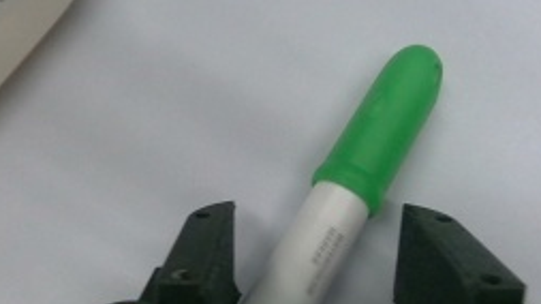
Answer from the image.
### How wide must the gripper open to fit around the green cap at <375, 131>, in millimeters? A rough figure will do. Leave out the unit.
16

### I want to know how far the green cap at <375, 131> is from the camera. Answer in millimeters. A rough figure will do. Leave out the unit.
112

